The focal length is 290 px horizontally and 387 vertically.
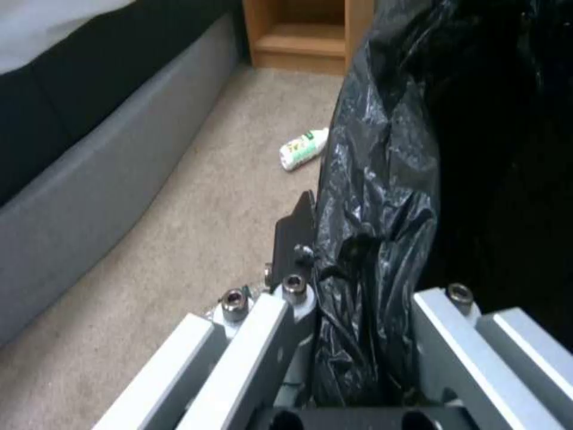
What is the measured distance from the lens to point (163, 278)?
573mm

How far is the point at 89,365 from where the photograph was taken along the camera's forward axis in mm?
483

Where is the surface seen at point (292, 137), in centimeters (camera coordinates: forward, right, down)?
(81.0, 1.8, -16.7)

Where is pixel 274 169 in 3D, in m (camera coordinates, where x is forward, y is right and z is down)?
(0.733, -0.030, -0.091)

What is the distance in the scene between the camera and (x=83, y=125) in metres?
0.575

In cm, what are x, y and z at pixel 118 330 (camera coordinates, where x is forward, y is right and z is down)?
(51.6, -30.0, 15.2)

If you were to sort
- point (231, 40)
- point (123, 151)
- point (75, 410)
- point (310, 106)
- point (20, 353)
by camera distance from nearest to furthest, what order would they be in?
1. point (75, 410)
2. point (20, 353)
3. point (123, 151)
4. point (310, 106)
5. point (231, 40)

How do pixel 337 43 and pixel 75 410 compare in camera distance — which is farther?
pixel 337 43

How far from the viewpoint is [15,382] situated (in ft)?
1.581

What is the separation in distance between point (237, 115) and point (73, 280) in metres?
0.545

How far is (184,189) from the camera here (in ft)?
2.401

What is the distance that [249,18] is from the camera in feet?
3.385

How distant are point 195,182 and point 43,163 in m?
0.305

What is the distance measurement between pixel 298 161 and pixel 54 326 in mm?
556

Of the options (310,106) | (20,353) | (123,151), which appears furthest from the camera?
(310,106)

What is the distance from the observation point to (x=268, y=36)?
1110 mm

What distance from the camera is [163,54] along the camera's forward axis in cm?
73.2

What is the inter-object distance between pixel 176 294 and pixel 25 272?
0.885ft

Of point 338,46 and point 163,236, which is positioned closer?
point 163,236

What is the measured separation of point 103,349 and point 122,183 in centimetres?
27.2

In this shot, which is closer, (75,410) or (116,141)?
(75,410)

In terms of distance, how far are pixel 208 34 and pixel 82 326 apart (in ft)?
2.254

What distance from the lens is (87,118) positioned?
22.86 inches
